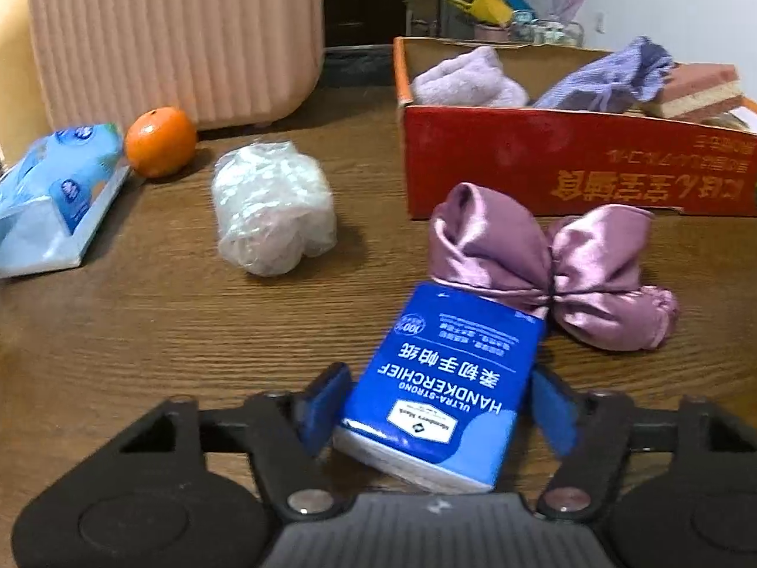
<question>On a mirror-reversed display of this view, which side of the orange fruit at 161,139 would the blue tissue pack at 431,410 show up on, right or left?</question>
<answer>left</answer>
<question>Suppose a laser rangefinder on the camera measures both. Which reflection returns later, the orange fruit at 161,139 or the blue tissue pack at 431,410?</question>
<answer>the orange fruit</answer>
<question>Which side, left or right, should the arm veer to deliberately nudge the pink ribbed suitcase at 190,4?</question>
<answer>left</answer>
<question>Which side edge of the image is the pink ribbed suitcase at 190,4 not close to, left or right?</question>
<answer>right</answer>
